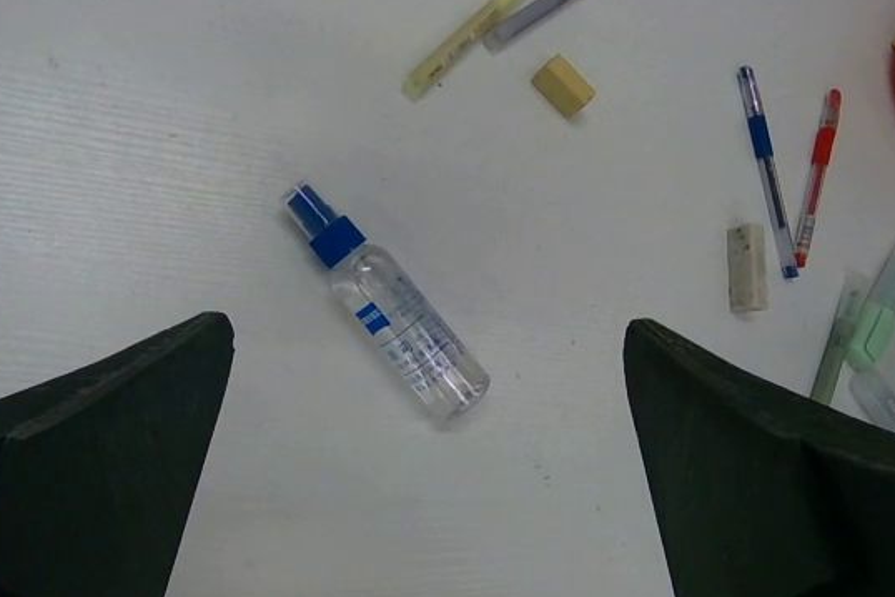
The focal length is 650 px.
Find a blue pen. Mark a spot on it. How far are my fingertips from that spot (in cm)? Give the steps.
Where the fingertips would meet: at (423, 328), depth ≈ 14.9 cm
Blue pen: at (751, 95), depth ≈ 44.6 cm
Ahead = object depth − fingertip depth = 44.6 − 14.9 = 29.7 cm
Right of the fingertips ≈ 21.5 cm
Down from the fingertips ≈ -12.7 cm
Distance = √(ahead² + right² + down²) = √(29.7² + 21.5² + (-12.7)²) = 38.8 cm
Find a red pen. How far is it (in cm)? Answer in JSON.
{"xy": [829, 120], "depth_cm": 47.4}
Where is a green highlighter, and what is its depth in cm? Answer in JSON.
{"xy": [877, 320], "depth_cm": 43.8}
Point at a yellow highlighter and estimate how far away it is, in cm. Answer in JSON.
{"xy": [441, 60], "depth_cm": 35.4}
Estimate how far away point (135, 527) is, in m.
0.11
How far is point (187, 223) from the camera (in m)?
0.29
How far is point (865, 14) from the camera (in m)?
0.53
